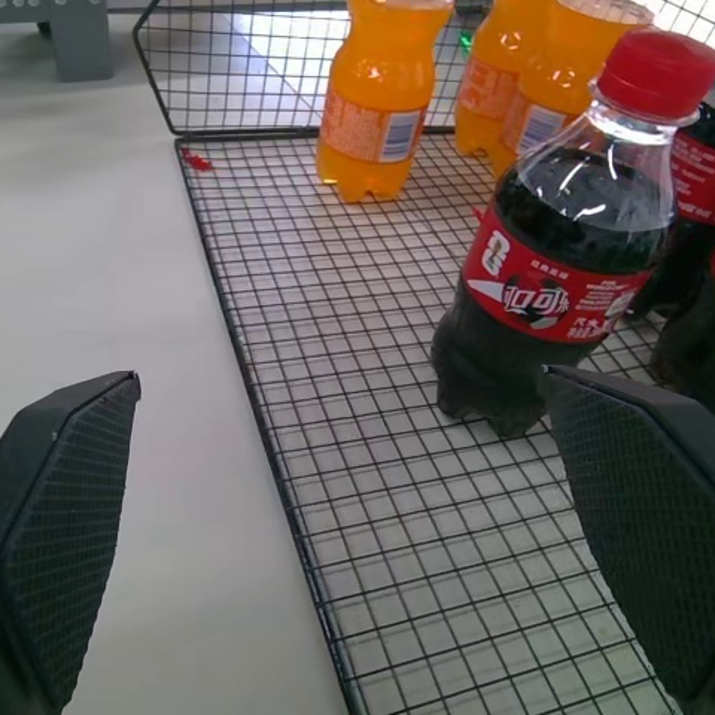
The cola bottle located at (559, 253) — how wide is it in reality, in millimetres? 59 millimetres
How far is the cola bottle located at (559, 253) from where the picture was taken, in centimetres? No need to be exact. 19 centimetres
